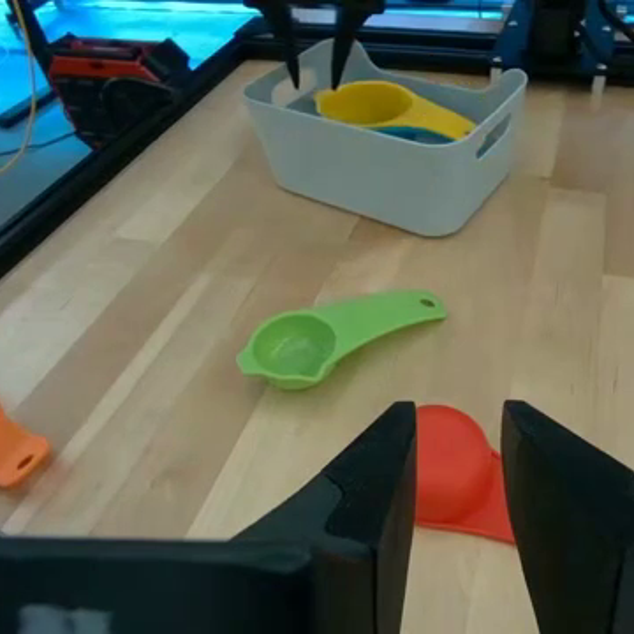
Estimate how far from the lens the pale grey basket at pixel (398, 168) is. 394 mm
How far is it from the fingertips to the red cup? 169 mm
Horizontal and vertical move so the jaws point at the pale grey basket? left 14 mm, then up 21 mm
